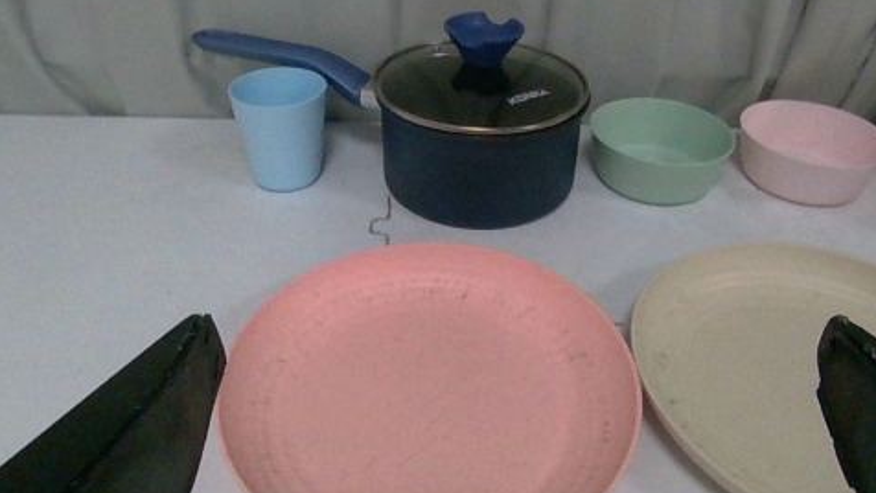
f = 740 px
How much do the fingers need to go left or right to get in line with the round pink matte plastic plate at (431,403)? Tell me briefly.
Answer: Close to 0.5 in to the left.
Give the along-axis distance from the fingertip plane to the round pink matte plastic plate at (431,403). Tell me briefly.
Answer: About 8.6 in along the axis.
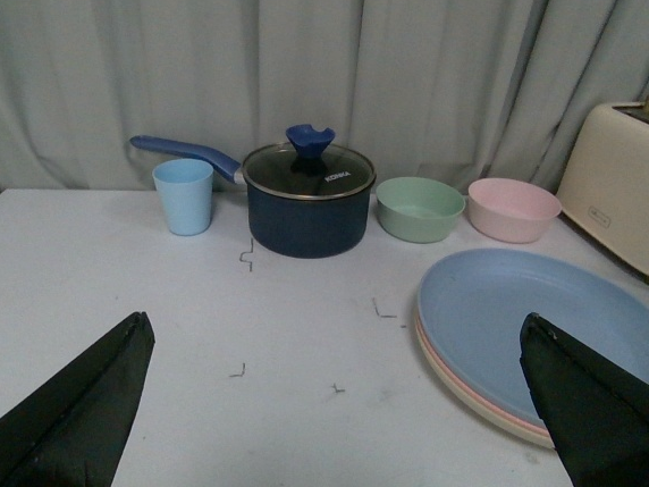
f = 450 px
How much do the fingers need to go left or right to get in line with the light blue plate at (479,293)? Tell me briefly.
Answer: Close to 8.0 in to the right.
Give the along-axis distance from the fingertip plane to the light blue plate. Tell me briefly.
Answer: About 12.2 in along the axis.
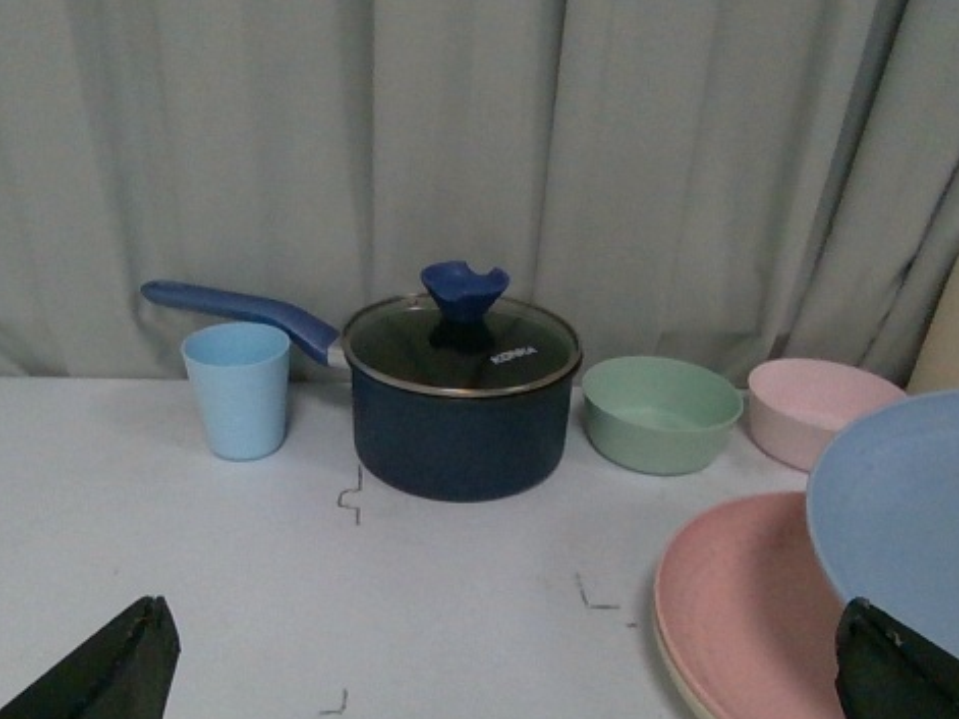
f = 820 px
How much do the fingers need to go left or right to get in line with the light blue plate at (937,498)? Tell me briefly.
Answer: Close to 10.0 in to the right.
Give the along-axis distance from the fingertip plane to the light blue plate at (937,498). Tell me briefly.
Answer: About 10.1 in along the axis.
